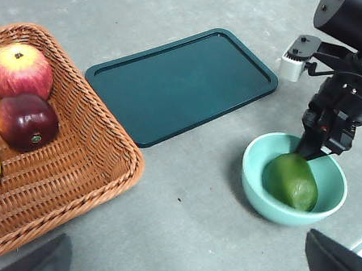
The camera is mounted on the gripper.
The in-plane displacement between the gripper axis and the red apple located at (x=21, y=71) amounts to 19.3 cm to the left and 1.2 cm up.
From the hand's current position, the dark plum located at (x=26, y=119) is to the left.
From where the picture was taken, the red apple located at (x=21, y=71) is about 42.0 cm away.
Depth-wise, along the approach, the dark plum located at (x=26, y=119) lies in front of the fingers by 28.1 cm.
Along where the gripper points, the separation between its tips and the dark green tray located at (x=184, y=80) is 44.3 cm.
